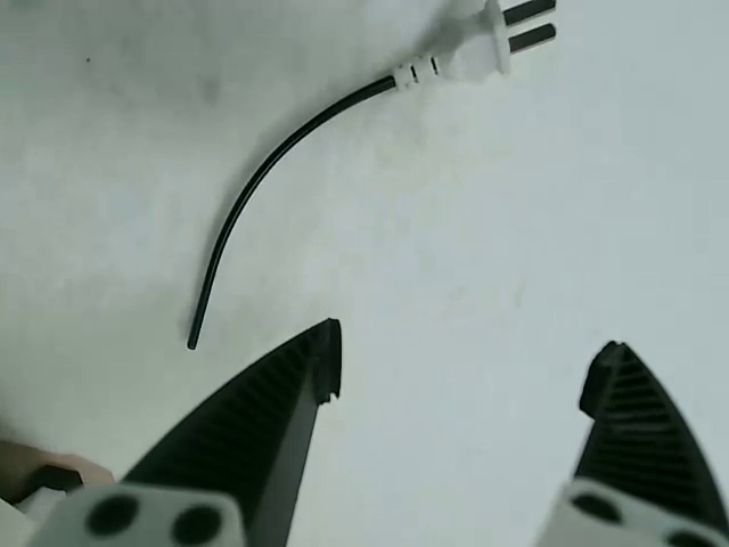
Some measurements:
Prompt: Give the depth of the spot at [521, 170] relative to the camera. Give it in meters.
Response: 0.193 metres.

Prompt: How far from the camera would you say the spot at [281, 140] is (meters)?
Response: 0.179 metres.

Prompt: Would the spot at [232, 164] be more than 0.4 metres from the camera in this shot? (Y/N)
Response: N.

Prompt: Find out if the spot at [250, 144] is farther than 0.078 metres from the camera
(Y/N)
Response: Y.

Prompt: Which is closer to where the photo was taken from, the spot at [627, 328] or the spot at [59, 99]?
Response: The spot at [59, 99].

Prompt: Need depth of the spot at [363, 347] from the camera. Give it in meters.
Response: 0.211 metres.

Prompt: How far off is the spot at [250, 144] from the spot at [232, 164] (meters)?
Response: 0.009 metres.

